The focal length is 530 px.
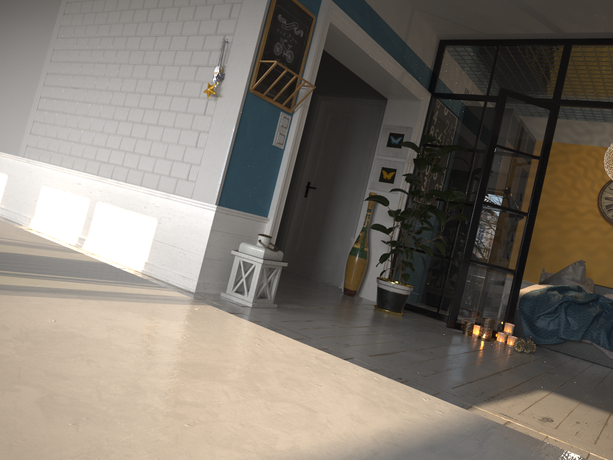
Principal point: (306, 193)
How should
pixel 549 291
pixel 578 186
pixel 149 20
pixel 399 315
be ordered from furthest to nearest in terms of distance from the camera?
pixel 578 186 → pixel 549 291 → pixel 399 315 → pixel 149 20

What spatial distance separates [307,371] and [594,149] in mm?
8039

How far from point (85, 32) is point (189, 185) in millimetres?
2190

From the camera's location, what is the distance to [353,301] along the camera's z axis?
518cm

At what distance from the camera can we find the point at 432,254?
4.91 meters

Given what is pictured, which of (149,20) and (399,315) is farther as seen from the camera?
(399,315)

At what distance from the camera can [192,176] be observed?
371 cm

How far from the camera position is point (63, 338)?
0.30m

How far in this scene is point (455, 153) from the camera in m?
5.62

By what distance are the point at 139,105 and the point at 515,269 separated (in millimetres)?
3677

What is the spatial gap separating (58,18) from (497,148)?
4.41 meters

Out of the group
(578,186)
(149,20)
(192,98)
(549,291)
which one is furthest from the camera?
(578,186)

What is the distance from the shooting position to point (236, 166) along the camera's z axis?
3.65 meters

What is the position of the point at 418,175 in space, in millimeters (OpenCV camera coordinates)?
(1231, -204, 5809)

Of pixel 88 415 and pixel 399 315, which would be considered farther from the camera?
pixel 399 315

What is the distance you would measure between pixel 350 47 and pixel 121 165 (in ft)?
7.16

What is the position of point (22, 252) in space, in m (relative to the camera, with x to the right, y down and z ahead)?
(-0.29, 0.06, 0.53)

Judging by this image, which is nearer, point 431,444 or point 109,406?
point 109,406

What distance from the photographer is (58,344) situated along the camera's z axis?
0.93ft

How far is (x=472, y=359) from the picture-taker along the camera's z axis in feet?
11.8

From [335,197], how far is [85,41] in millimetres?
3306

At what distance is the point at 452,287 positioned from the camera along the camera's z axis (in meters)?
5.38

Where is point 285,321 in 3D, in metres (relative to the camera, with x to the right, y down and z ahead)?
(-0.13, 0.79, 3.26)
